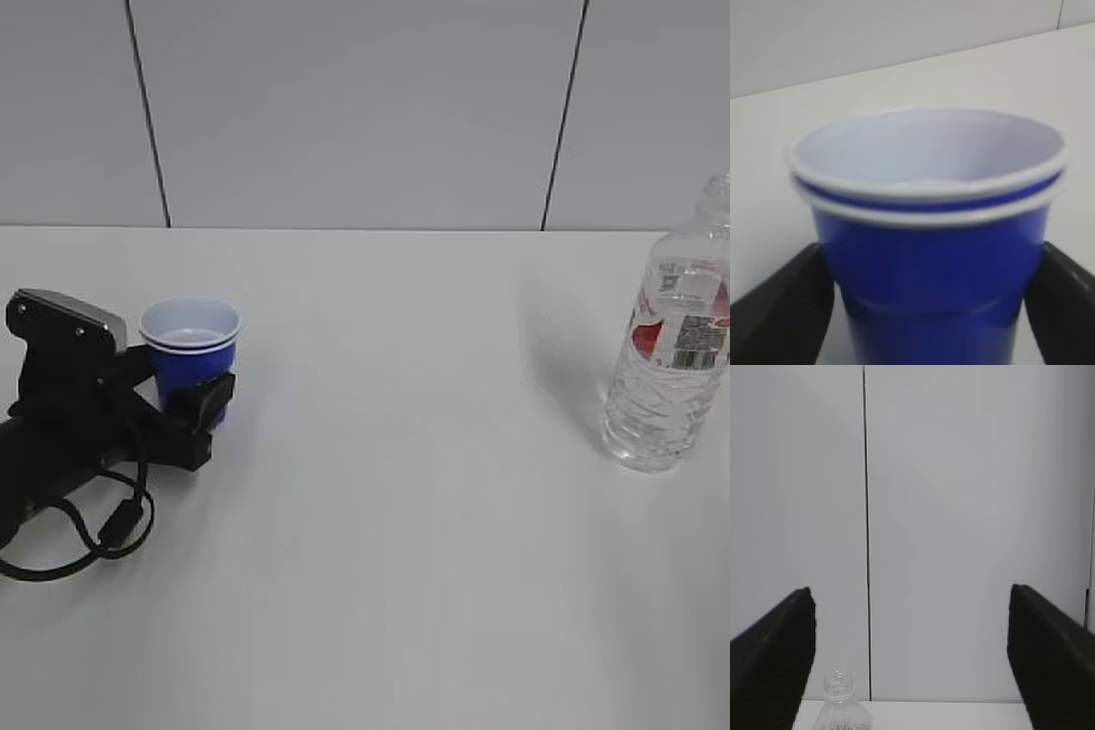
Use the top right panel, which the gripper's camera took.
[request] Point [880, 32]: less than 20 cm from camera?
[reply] no
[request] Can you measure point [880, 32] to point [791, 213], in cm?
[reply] around 20.9 cm
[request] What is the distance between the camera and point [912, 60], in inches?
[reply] around 14.9 in
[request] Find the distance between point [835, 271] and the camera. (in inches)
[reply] around 3.9 in
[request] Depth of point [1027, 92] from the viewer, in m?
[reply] around 0.320 m
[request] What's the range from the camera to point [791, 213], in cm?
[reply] around 21.2 cm
